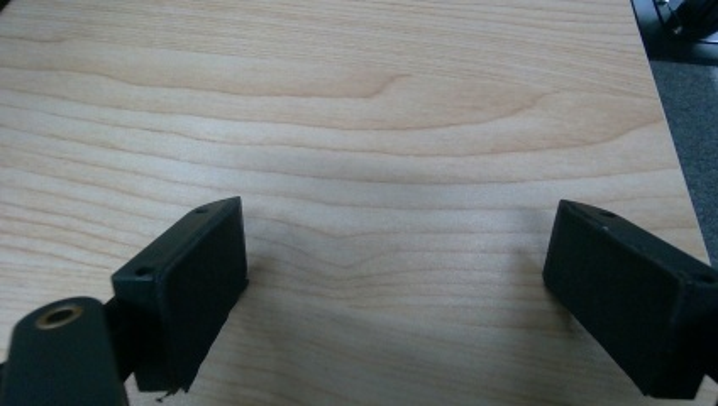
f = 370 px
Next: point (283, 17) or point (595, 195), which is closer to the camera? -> Point (595, 195)
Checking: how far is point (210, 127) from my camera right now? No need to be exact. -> 0.12 m
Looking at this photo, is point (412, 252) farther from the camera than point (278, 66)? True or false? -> False
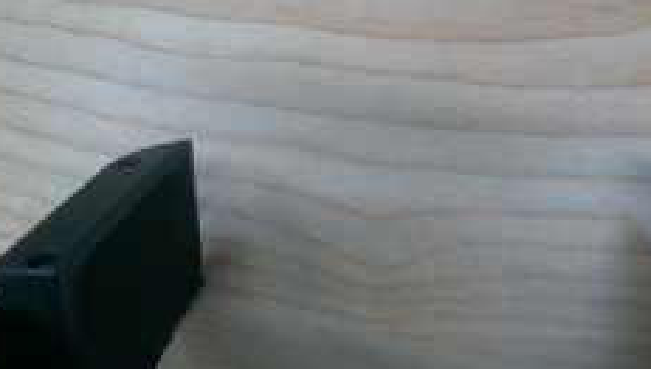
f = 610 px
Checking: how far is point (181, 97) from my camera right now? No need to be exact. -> 0.12 m
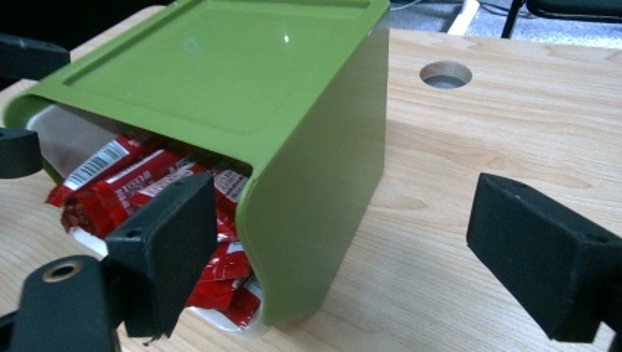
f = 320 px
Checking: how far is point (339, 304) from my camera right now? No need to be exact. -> 0.19 m
